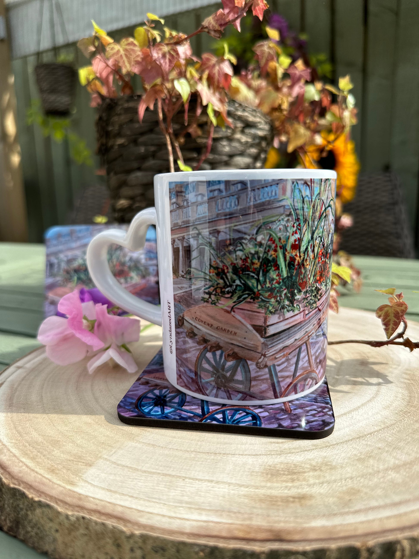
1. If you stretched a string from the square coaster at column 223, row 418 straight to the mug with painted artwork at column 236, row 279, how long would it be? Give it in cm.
5.6 cm.
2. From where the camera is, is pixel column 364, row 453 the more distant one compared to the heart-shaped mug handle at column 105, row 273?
Nope.
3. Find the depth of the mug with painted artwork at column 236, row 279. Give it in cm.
21.7 cm.
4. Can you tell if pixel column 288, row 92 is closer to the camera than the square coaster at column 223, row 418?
Nope.
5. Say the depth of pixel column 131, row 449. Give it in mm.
206 mm.
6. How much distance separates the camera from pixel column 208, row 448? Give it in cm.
20.6 cm.
